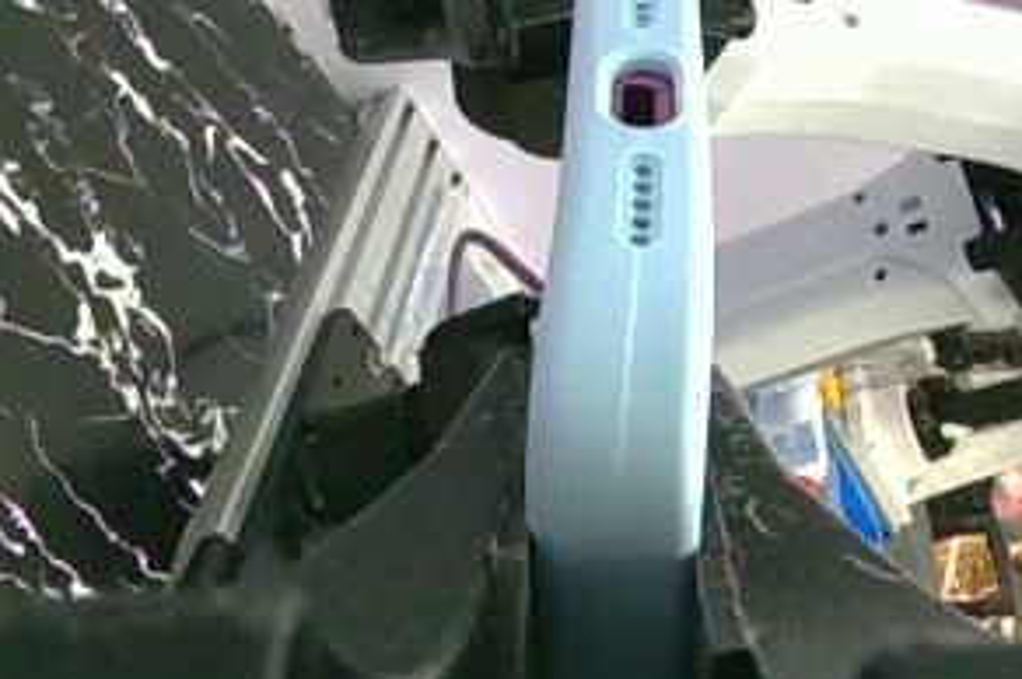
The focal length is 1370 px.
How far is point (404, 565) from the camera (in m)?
0.089
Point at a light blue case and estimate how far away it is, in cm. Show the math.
Location: (624, 327)
Endpoints: (525, 493), (700, 500)
Apparent size = sqrt((700 - 525)^2 + (500 - 493)^2) = 175 px
True size: about 1.2 cm
Depth = focal length * true size / apparent size = 1370 * 1.2 / 175 = 9.4 cm
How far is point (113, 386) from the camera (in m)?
0.557
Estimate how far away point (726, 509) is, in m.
0.099
